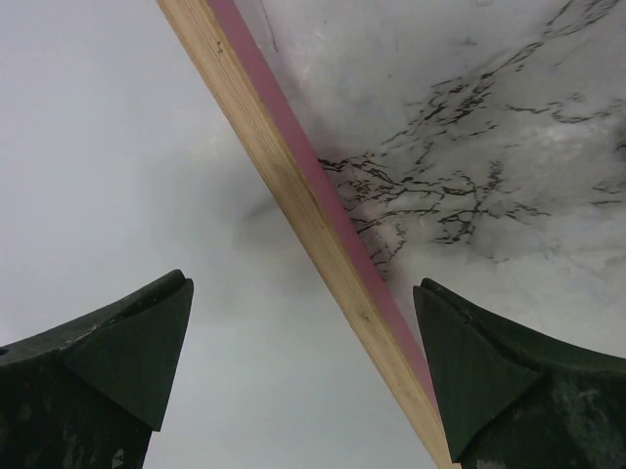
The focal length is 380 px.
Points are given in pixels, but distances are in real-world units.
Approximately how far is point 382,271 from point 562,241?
0.234ft

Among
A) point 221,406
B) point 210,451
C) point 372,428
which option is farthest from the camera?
point 210,451

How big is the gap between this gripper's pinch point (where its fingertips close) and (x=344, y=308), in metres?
0.026

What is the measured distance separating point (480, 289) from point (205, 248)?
0.130 metres

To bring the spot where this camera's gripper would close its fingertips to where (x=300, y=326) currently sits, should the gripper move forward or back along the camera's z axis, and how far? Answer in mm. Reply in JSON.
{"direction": "forward", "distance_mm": 53}

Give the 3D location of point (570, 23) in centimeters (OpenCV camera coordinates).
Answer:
(7.6, -6.4, 11.3)

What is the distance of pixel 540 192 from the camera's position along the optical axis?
5.46 inches

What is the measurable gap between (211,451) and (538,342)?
11.11 inches

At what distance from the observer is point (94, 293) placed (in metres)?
0.231

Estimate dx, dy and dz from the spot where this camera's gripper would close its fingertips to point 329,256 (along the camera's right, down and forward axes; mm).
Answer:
(11, -12, 5)

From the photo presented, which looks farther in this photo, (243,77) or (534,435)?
(243,77)

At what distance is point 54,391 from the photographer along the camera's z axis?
0.073 metres

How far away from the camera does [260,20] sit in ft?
0.439

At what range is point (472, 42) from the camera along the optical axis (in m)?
0.122

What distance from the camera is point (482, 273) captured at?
160 mm

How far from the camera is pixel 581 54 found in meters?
0.116

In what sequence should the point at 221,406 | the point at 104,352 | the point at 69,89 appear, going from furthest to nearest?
the point at 221,406, the point at 69,89, the point at 104,352

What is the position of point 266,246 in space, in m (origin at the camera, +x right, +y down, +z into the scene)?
(-0.023, 0.004, 0.182)

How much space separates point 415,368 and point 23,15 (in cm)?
22.3

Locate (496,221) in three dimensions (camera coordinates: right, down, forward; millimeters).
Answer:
(70, -6, 148)

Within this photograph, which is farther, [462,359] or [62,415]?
[462,359]

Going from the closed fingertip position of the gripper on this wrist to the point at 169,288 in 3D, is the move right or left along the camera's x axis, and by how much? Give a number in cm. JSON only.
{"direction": "left", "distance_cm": 4.4}

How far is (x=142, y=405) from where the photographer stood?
10.8cm

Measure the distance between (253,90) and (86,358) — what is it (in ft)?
0.319

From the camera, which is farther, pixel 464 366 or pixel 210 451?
pixel 210 451

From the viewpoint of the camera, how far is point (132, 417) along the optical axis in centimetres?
10.3

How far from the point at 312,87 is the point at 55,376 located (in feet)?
0.385
